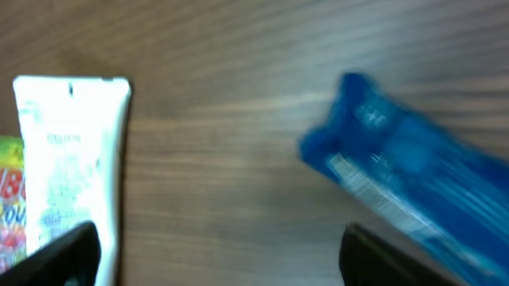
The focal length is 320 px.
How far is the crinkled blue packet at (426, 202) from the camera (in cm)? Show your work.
True size ≈ 5.4 cm
Opposite edges: (406, 233), (464, 145)
Size in pixels = √((464 − 406)² + (233 − 145)²) = 105 px
Distance from the camera = focal length × true size ÷ size in pixels = 320 × 5.4 ÷ 105 = 16.5 cm
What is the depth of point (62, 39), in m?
0.254
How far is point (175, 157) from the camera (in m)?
0.220
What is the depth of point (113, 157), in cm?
22.6
